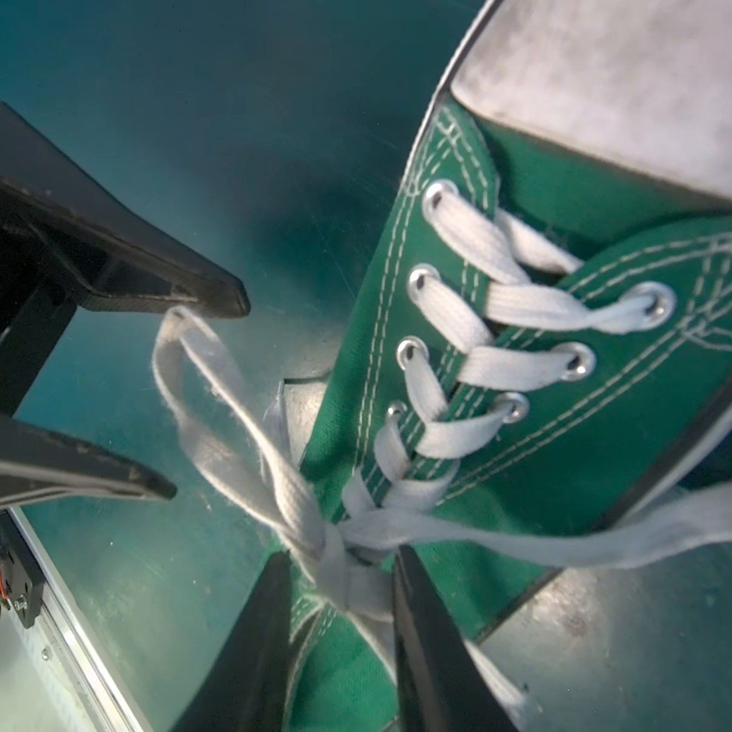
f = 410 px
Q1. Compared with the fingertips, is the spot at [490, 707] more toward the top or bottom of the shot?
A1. The spot at [490, 707] is closer to the bottom edge than the fingertips.

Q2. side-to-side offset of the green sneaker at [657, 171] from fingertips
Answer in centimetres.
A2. Laterally, the green sneaker at [657, 171] lies away from the gripper tips by 5.8 centimetres right.

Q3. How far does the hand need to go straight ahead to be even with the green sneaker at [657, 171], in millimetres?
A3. Looking down the gripper's axis, the fingertips are behind the green sneaker at [657, 171] by 14 millimetres.

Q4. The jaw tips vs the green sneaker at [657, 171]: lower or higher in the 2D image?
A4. The jaw tips are lower in the 2D image.

